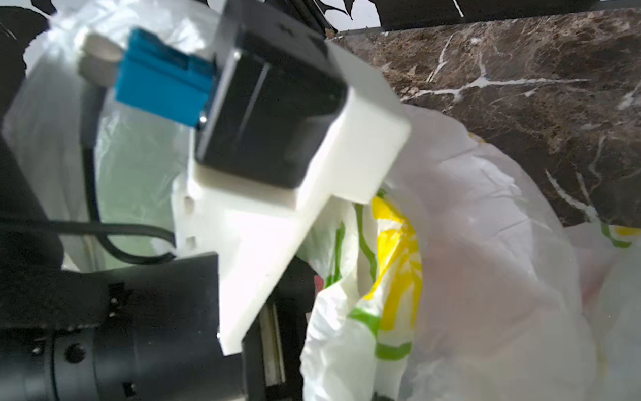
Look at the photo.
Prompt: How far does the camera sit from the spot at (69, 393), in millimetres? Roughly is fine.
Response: 117 millimetres.

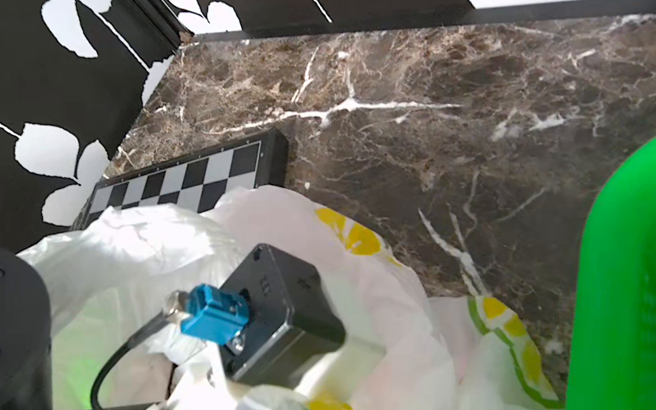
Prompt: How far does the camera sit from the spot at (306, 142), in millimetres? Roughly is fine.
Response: 420 millimetres.

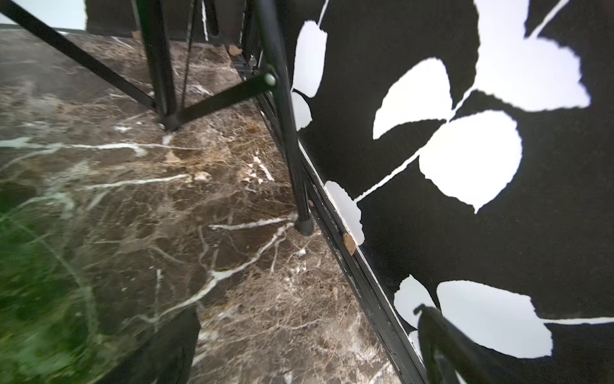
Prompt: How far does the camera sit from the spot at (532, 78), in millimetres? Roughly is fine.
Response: 151 millimetres.

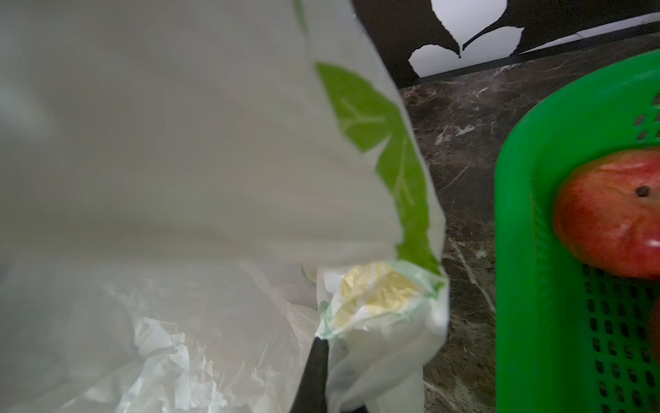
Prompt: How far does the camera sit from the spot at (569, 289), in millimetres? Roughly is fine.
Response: 168 millimetres.

